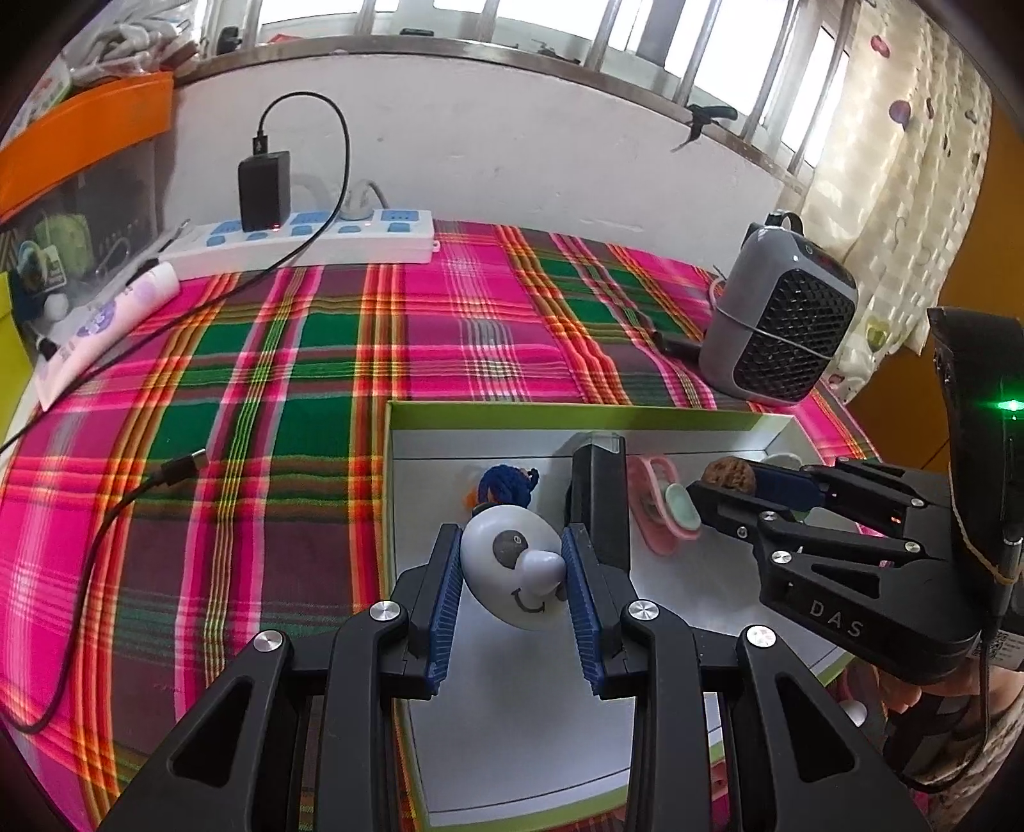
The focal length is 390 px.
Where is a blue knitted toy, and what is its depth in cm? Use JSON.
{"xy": [506, 484], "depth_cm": 14.7}
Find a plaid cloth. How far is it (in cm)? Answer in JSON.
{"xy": [288, 384], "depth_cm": 18.0}
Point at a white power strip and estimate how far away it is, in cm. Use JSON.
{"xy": [368, 246], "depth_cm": 26.9}
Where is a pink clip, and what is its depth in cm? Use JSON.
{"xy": [660, 506], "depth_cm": 15.6}
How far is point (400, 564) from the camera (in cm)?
13.5
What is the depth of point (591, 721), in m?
0.110
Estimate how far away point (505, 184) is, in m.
0.414
